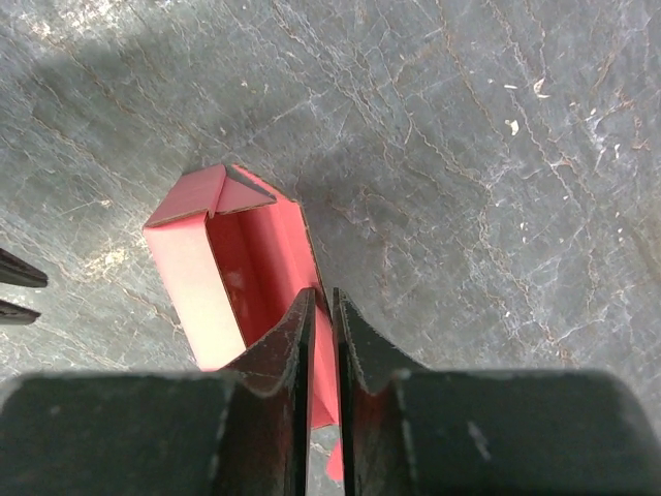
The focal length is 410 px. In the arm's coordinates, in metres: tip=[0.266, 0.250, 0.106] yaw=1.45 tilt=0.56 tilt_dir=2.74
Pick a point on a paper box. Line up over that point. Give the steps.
Paper box: pixel (228, 240)
Going straight down, the gripper lands at: (316, 282)
Error right in the picture: about -0.034 m
Error up in the picture: about 0.013 m
Picture right, in the arm's axes = (cos(yaw), sin(yaw)) = (cos(1.45), sin(1.45)) = (0.121, 0.993)
Picture up, in the arm's axes = (-sin(yaw), cos(yaw)) = (-0.993, 0.121)
Move = error right * picture right + error up * picture up = -0.034 * (0.121, 0.993) + 0.013 * (-0.993, 0.121) = (-0.017, -0.032) m
New position = tip + move = (0.266, 0.250) + (-0.017, -0.032) = (0.249, 0.218) m
Length of the move = sqrt((-0.017)^2 + (-0.032)^2) = 0.036 m
Already lined up (within 0.02 m)? 0.036 >= 0.02, so no
